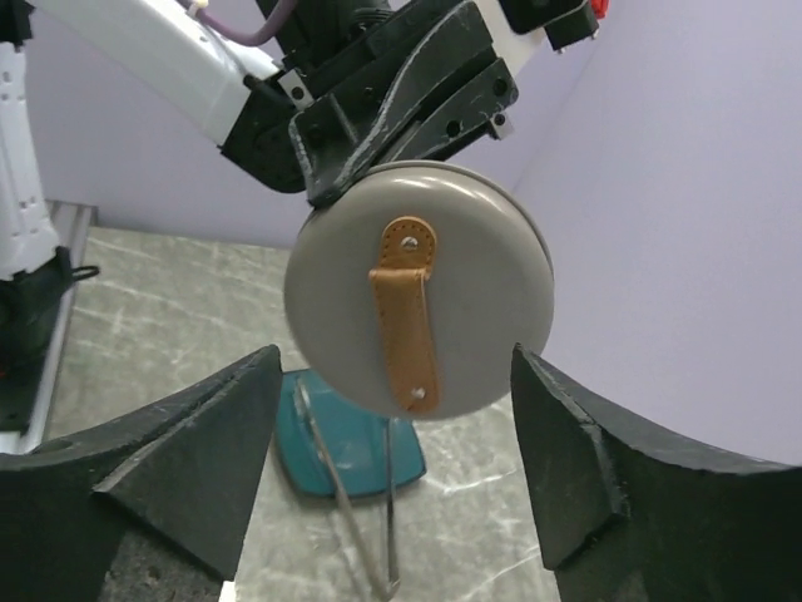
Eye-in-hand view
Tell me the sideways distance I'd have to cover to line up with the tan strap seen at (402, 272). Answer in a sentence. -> The TCP must translate sideways to align with the tan strap, by 0.1 inches right.
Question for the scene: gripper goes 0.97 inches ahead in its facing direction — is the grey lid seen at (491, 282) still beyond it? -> yep
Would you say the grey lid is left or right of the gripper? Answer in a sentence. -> Horizontally, the grey lid is offset from the gripper to the right.
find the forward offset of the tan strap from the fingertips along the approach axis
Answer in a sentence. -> Moving straight along its axis, the tool tip reaches the level of the tan strap after 1.3 inches.
